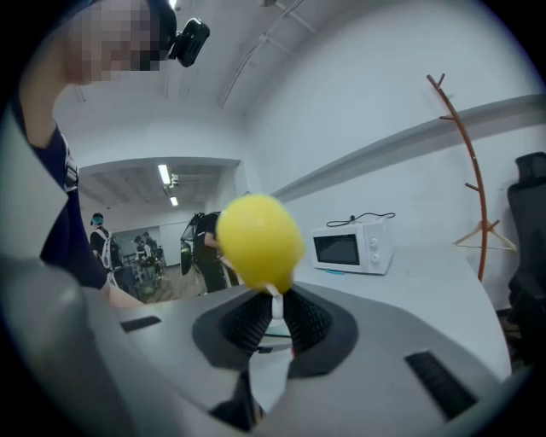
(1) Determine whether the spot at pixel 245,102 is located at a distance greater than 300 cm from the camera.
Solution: nope
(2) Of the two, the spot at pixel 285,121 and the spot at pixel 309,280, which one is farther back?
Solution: the spot at pixel 285,121
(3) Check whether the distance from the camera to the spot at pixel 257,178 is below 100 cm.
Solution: nope
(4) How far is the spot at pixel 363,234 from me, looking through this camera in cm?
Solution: 51 cm
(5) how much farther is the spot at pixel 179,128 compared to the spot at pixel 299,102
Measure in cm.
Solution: 19 cm
